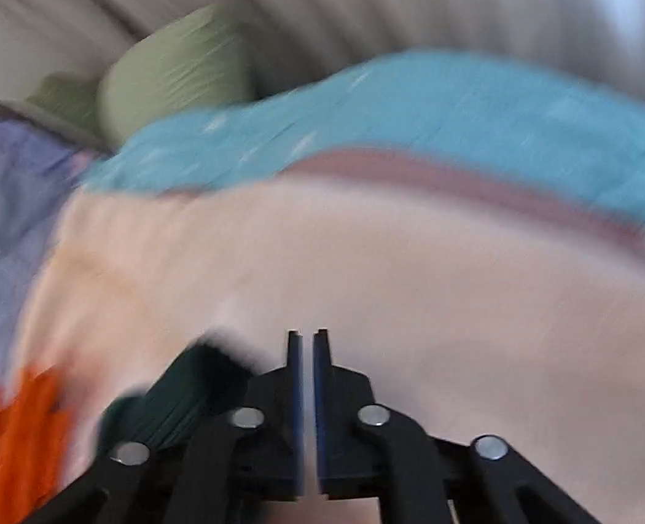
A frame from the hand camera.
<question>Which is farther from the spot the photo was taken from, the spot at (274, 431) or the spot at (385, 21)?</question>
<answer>Of the two, the spot at (274, 431) and the spot at (385, 21), the farther is the spot at (385, 21).</answer>
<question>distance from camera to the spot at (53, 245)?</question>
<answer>Along the camera's viewing axis, the spot at (53, 245) is 57.3 cm out.</answer>
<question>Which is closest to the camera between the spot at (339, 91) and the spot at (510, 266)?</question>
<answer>Between the spot at (339, 91) and the spot at (510, 266), the one more in the foreground is the spot at (510, 266).</answer>
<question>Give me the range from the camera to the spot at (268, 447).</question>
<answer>From the look of it, the spot at (268, 447) is 7.3 cm from the camera.</answer>
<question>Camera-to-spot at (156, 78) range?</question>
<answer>The distance between the lens and the spot at (156, 78) is 62.1 cm.</answer>
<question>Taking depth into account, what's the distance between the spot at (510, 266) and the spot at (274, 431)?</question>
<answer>The distance from the spot at (510, 266) to the spot at (274, 431) is 13.9 cm.</answer>
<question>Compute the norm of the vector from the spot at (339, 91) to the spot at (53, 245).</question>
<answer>The Euclidean distance from the spot at (339, 91) to the spot at (53, 245) measures 57.4 cm.</answer>
